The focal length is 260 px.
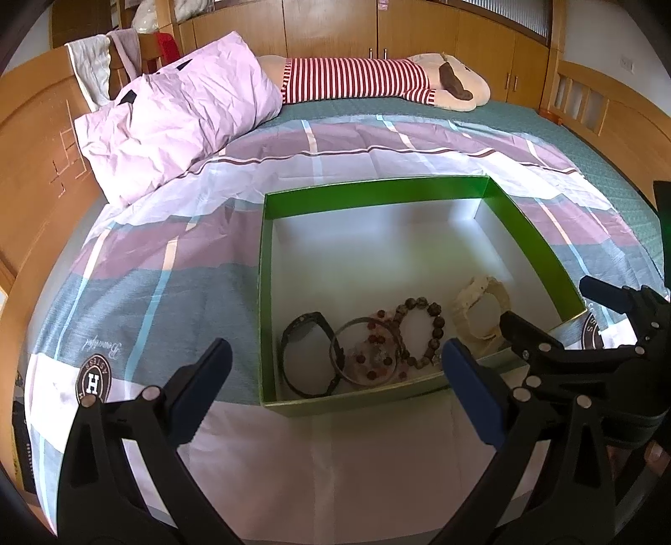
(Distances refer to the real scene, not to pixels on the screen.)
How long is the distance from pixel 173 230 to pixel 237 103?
37.6 cm

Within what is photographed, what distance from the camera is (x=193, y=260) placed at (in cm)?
29.7

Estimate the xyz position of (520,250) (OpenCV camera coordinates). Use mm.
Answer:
(211, -19, 239)

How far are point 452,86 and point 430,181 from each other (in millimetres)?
724

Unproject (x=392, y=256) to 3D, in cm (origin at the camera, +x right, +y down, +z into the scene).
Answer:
(6.4, -1.2, 28.7)

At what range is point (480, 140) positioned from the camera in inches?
20.20

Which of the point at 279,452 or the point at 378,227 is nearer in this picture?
the point at 279,452

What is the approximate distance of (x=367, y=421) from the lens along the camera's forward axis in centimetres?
17.9

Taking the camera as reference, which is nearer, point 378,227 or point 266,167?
point 378,227

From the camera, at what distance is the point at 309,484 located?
146 mm

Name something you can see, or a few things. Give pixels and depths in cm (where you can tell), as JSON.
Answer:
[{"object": "pink pillow", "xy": [176, 117], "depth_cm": 39.5}, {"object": "brown bead bracelet", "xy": [421, 330]}, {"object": "wooden headboard", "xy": [29, 176]}, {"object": "cream watch", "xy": [482, 312], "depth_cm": 23.1}, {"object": "red bead bracelet", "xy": [377, 343]}, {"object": "green box", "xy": [377, 192], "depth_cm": 27.2}]

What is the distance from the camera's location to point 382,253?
29.1cm

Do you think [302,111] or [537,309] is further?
[302,111]

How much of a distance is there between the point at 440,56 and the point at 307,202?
37.45 inches

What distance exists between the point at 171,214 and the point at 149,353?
0.248 metres

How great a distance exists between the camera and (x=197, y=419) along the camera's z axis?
0.220 ft

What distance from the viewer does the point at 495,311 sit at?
22.9cm

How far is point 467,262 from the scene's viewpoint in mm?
278
